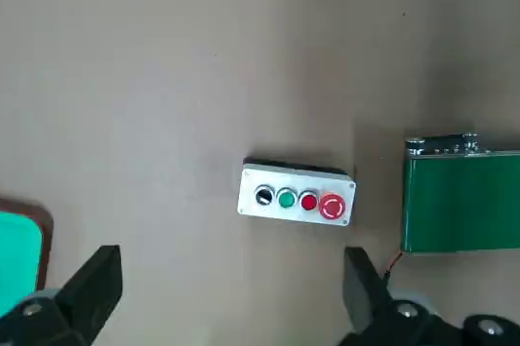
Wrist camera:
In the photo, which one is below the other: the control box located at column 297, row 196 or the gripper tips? the gripper tips
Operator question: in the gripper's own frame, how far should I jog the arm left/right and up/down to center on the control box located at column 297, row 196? right: 63 mm / down: 97 mm
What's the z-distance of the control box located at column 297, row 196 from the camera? 556 mm
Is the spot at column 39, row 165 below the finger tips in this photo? no
